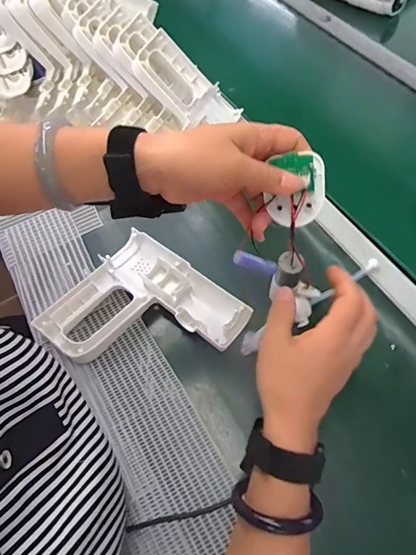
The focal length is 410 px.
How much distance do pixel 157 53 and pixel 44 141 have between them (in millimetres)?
409

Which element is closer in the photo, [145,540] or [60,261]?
[145,540]

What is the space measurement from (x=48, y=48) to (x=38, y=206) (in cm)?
53.2

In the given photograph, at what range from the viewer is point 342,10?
3.067ft

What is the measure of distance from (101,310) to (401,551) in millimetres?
416

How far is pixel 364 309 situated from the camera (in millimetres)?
342

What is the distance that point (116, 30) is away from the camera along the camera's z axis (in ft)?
2.18

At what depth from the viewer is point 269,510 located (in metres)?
0.30

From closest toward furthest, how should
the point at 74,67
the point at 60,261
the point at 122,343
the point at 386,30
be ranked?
1. the point at 122,343
2. the point at 60,261
3. the point at 74,67
4. the point at 386,30

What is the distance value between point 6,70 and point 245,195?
1.943 feet

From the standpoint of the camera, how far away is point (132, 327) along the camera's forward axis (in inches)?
20.40

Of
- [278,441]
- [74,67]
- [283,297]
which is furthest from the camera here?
[74,67]

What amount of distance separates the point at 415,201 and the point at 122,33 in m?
0.57

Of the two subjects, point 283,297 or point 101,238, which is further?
point 101,238

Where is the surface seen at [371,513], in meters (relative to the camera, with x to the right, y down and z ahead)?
(0.169, 0.244, 0.425)

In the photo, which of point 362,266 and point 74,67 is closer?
point 362,266

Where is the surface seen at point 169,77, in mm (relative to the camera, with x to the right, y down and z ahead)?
(-64, -335, 689)

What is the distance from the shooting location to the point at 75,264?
0.59m

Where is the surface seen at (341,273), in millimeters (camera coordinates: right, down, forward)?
(114, -3, 349)

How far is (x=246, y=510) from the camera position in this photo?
317mm

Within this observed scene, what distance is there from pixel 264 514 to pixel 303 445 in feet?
0.19

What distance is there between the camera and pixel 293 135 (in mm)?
321

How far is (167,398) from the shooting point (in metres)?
0.47
